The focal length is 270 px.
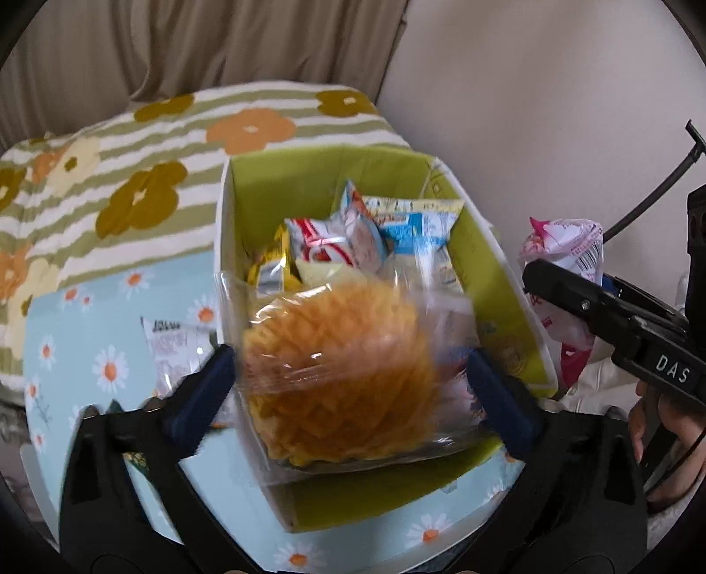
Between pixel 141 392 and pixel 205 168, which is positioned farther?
pixel 205 168

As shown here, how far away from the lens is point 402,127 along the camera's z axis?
1.091 metres

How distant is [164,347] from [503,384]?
0.249 metres

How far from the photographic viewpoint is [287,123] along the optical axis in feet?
2.608

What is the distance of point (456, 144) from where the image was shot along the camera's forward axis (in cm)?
83.9

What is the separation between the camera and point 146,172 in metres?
0.578

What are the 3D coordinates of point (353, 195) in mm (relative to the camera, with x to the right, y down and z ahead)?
(0, -84, 296)

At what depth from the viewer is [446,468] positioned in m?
0.146

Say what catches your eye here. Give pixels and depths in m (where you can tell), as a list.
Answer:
- waffle (339,370)
- striped flowered blanket (132,176): 0.563 m
- daisy cloth (88,318)
- box (494,265): 0.248 m

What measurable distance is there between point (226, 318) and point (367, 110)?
39.75 inches

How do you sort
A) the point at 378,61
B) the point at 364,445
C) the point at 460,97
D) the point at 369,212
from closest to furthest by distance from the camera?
the point at 364,445
the point at 369,212
the point at 460,97
the point at 378,61

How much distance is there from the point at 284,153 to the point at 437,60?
3.068 feet

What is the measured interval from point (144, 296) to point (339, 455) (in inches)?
11.94

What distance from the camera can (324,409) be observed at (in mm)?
122

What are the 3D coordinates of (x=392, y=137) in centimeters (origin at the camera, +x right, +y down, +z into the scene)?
(13.2, -44.8, 83.8)

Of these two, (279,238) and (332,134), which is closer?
(279,238)

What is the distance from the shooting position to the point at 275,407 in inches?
4.76

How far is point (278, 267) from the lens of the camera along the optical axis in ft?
0.767
